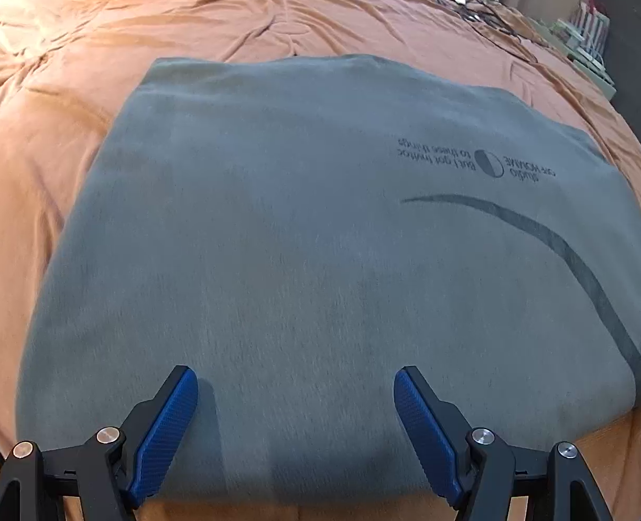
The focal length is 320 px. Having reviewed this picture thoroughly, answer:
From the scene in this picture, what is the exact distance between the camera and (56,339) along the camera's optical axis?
11.0 centimetres

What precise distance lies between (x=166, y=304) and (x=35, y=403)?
0.085m

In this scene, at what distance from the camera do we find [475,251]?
181 millimetres

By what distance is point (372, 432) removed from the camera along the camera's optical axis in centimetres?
11.9

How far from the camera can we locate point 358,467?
112 millimetres

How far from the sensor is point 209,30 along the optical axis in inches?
12.59

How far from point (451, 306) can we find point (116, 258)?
0.177 m

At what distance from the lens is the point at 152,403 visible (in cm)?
8.0

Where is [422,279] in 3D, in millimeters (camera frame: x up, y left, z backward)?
(-10, -55, -167)

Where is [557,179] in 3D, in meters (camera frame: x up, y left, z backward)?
(0.076, -0.216, -0.227)

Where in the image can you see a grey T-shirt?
[316, 245]

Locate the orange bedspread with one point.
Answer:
(2, 155)

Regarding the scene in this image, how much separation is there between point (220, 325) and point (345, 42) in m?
0.355

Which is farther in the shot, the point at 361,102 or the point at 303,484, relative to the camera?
the point at 361,102

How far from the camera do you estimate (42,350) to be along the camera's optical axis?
0.344 feet

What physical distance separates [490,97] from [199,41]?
0.340 meters

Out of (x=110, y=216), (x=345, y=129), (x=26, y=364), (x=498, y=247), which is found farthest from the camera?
(x=345, y=129)

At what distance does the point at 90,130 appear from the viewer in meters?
0.201

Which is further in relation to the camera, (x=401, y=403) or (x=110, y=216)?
(x=110, y=216)
